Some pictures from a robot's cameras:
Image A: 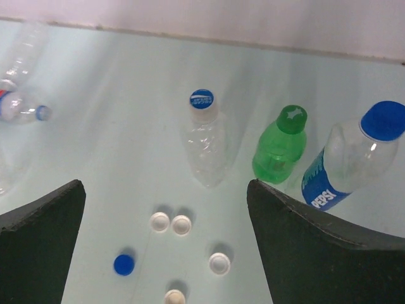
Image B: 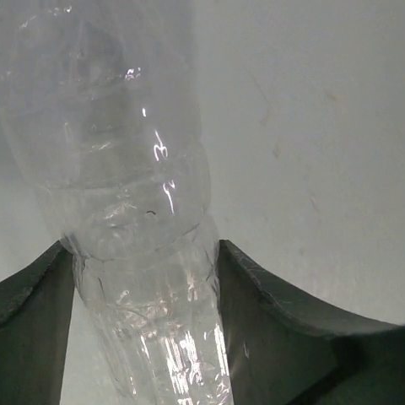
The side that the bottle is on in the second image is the left.
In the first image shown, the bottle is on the right.
